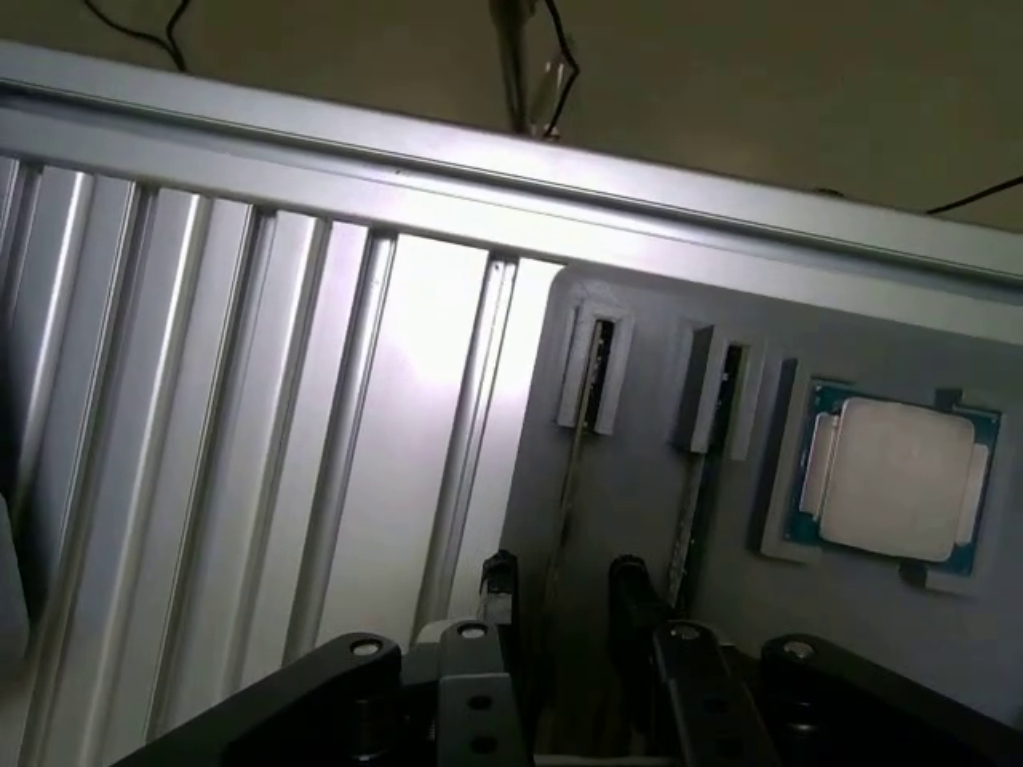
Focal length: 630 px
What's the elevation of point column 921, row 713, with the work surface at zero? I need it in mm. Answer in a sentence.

It's 117 millimetres up.

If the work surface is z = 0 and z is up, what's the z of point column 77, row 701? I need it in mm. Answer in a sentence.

It's 0 millimetres up.

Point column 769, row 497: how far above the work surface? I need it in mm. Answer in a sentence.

It's 18 millimetres up.

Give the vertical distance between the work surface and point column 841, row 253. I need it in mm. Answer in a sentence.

It's 0 millimetres up.

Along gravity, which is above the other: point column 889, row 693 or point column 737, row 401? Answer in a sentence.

Point column 889, row 693 is higher.

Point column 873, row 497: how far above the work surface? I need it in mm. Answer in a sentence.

It's 23 millimetres up.

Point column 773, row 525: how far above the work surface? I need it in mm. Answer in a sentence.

Its height is 19 millimetres.

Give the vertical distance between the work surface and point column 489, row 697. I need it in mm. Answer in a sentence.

Its height is 114 millimetres.

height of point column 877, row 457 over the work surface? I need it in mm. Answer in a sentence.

Its height is 23 millimetres.

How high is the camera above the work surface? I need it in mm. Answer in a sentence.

The camera is at 199 millimetres.

